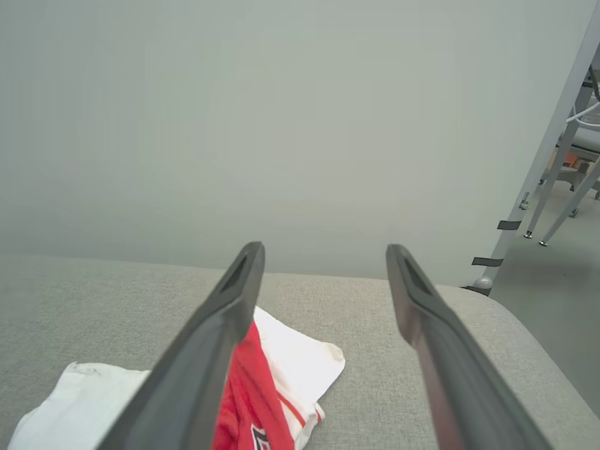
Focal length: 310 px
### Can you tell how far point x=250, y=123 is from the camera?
That's 54.3 cm.

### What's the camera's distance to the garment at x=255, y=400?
Maybe 24.2 cm.

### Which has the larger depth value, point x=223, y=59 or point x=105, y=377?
Point x=223, y=59 is more distant.

